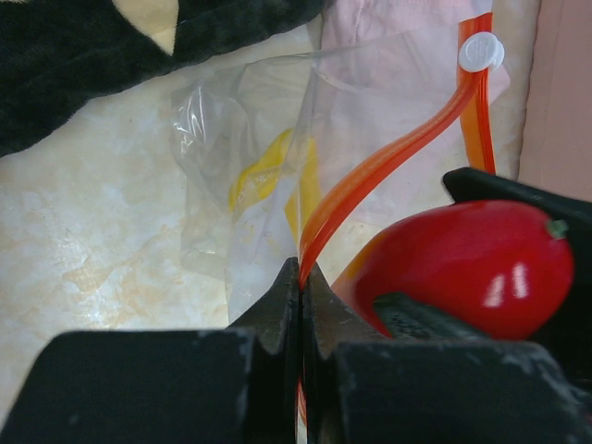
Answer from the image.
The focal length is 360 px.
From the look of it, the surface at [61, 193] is 31.2 cm from the camera.
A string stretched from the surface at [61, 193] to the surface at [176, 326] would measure 15.7 cm.
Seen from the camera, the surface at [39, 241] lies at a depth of 31.2 cm.
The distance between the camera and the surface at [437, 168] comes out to 38.2 cm.
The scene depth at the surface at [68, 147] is 30.8 cm.
